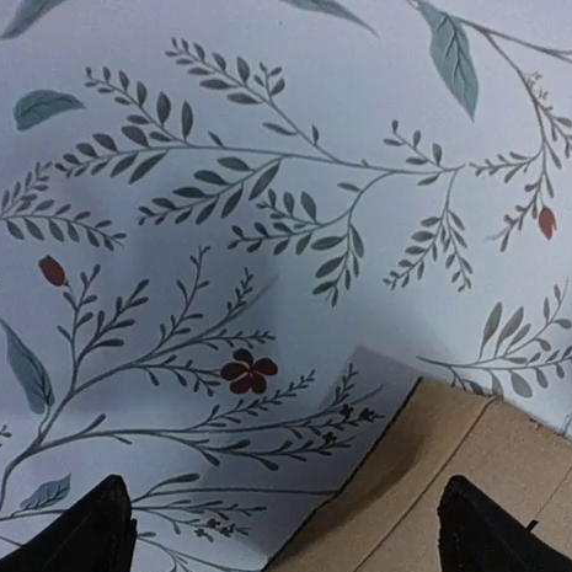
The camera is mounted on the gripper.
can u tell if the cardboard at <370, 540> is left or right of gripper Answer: Right.
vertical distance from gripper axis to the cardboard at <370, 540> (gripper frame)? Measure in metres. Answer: 0.05 m down.
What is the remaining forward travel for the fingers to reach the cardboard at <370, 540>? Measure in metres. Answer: About 0.02 m.
